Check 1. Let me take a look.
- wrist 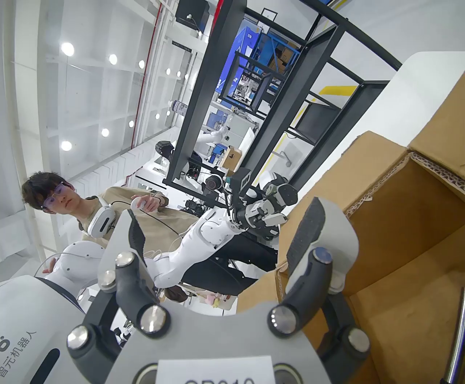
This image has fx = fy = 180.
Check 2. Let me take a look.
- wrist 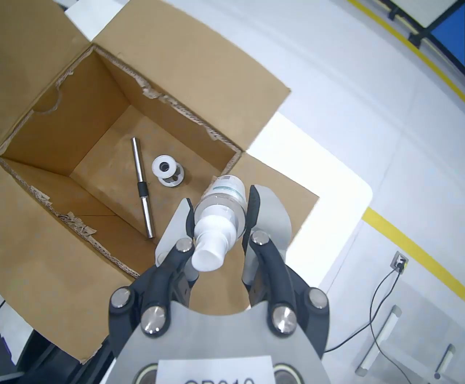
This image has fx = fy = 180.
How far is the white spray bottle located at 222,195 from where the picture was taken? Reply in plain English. Somewhere near 11.4 cm.
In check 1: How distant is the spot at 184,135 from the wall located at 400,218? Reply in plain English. Straight line: 64.2 cm.
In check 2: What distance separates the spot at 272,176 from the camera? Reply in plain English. 25.0 cm, roughly.
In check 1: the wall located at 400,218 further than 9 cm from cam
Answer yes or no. Yes.
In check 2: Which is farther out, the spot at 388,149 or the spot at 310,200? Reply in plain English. It's the spot at 388,149.
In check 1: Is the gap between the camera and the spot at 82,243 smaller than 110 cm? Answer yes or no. Yes.
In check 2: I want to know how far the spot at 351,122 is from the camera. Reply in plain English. Somewhere near 110.0 cm.
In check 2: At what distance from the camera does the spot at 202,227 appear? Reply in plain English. Depth: 9.5 cm.
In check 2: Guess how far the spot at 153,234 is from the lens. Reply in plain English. 36.9 cm or so.
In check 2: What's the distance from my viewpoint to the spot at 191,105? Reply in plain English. Somewhere near 25.3 cm.
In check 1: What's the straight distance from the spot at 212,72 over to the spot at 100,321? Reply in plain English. They're about 72.9 cm apart.
